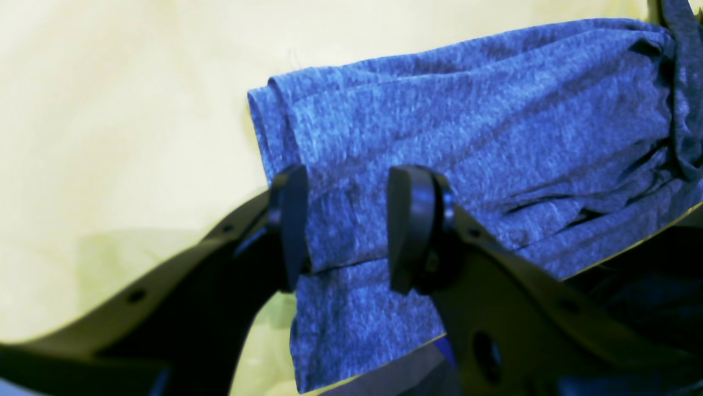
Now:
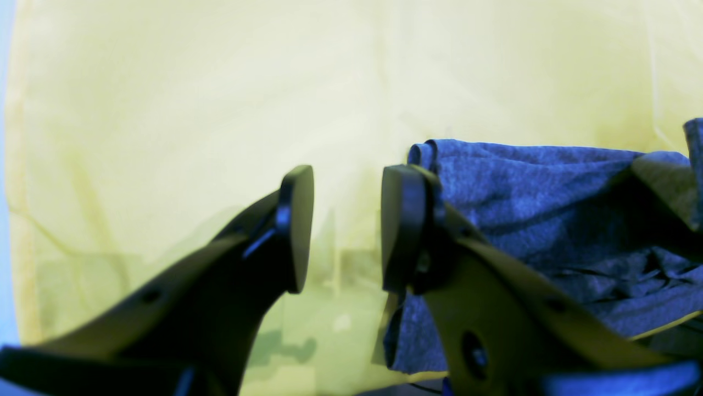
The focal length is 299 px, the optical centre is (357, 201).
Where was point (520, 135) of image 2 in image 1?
[422, 33]
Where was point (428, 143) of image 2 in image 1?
[268, 84]
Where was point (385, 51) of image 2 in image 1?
out of view
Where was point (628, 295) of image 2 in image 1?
[601, 212]
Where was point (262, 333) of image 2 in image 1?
hidden
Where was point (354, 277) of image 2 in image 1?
hidden
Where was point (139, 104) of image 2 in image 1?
out of view
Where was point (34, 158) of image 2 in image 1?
out of view
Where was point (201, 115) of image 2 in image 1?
out of view
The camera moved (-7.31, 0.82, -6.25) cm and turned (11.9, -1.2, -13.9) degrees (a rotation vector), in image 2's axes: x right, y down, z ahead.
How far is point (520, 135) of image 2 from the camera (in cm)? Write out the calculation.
In image 1: (422, 33)
Lens distortion: small
With the camera's turn undone = (422, 33) rotated by (-11.9, 1.2, 13.9) degrees = (451, 125)
Parallax in x = 451 − 520 = -69 px
Pixels from centre = 451 − 357 = 94 px
Depth = (focal length × move right − pixels from centre × move ahead) / parallax = (299 × (-7.31) − 94 × (-6.25)) / (-69) = (-2185.69 − (-587.5)) / (-69) = -1598.19 / (-69) = 23.2 cm
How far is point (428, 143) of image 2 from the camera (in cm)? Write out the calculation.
In image 1: (268, 84)
Lens distortion: small
With the camera's turn undone = (268, 84) rotated by (-11.9, 1.2, 13.9) degrees = (301, 135)
Parallax in x = 301 − 428 = -127 px
Pixels from centre = 301 − 357 = -56 px
Depth = (focal length × move right − pixels from centre × move ahead) / parallax = (299 × (-7.31) − (-56) × (-6.25)) / (-127) = (-2185.69 − 350) / (-127) = -2535.69 / (-127) = 20.0 cm
